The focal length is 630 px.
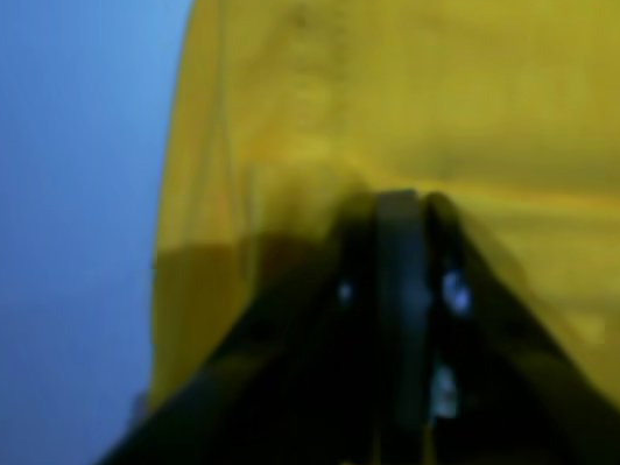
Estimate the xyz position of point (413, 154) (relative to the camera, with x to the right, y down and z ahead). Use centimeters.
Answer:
(2.2, -1.6, 13.0)

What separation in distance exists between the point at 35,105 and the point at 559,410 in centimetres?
11.2

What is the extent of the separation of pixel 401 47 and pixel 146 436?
9.0cm

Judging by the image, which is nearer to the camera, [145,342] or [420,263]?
[420,263]

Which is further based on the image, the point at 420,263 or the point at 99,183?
the point at 99,183

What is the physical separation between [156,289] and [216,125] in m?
0.034

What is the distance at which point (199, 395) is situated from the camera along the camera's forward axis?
0.074 meters

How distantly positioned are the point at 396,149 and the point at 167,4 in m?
0.051

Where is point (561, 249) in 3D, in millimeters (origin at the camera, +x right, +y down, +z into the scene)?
(53, 4, 128)

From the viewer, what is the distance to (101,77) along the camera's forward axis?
127 mm

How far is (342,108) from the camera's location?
128 mm

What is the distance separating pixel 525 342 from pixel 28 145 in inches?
4.09

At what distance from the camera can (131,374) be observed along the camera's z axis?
0.134 metres

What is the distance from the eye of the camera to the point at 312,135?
0.129m

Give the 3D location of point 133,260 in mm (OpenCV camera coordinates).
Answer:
(-34, 6, 131)

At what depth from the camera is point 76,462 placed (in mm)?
142

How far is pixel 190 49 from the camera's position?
4.80 inches

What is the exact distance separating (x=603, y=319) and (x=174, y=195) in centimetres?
9.0

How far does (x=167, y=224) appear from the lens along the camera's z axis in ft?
0.423

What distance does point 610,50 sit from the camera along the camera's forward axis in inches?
4.86
